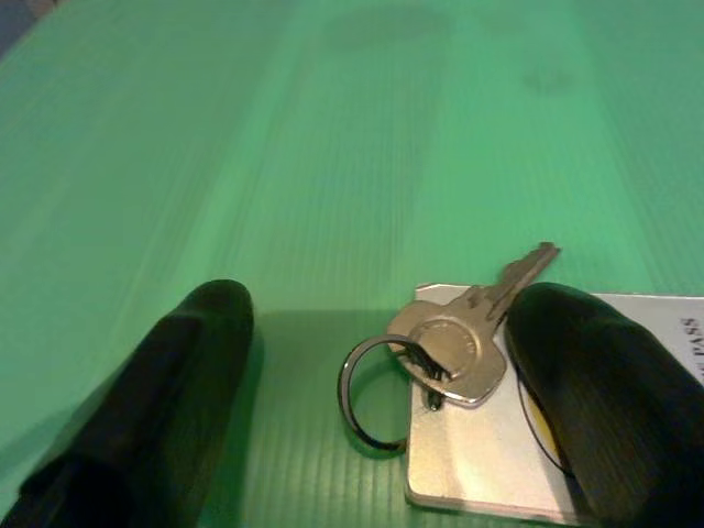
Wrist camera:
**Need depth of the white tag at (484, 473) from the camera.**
About 9 cm.

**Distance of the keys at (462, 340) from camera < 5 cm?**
No.

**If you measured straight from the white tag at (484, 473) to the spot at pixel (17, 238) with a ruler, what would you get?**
About 16 cm.

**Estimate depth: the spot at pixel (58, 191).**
About 16 cm.

